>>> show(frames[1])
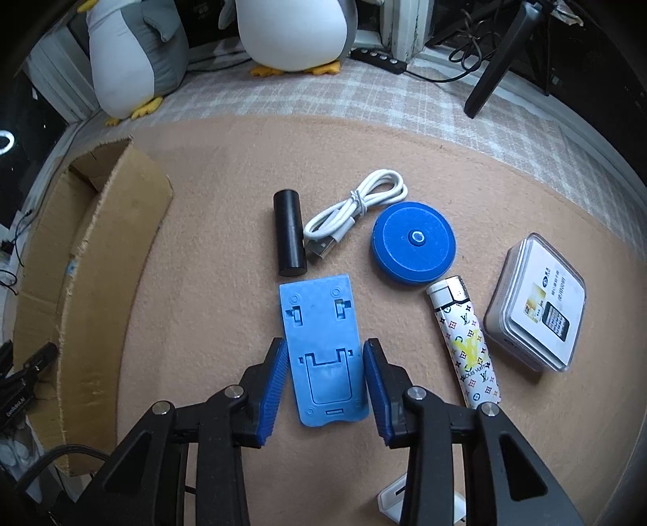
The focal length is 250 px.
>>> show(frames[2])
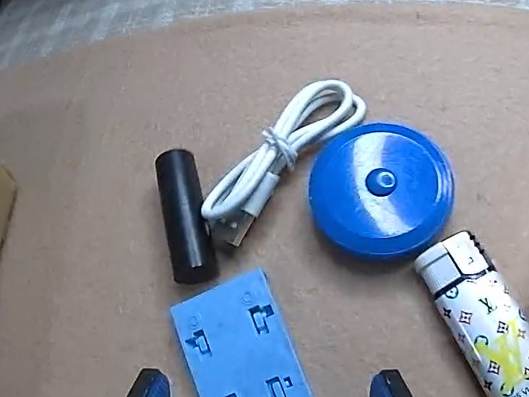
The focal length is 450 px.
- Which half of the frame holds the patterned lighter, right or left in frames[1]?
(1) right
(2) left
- (1) right
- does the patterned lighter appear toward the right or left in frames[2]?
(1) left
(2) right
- (2) right
